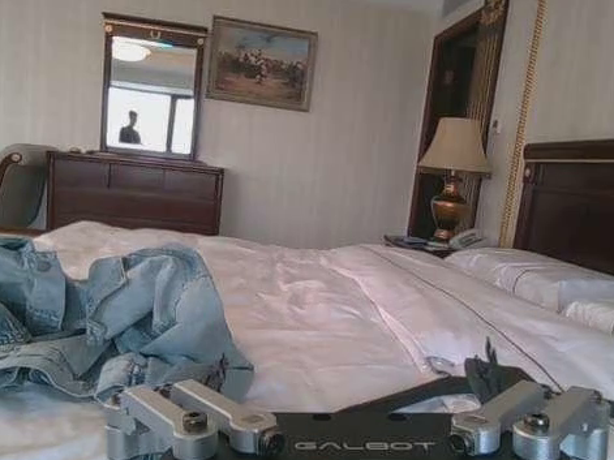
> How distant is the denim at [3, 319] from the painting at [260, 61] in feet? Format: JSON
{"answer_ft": 11.7}
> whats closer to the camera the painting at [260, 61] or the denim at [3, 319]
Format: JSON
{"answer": "denim"}
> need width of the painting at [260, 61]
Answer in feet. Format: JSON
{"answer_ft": 2.5}
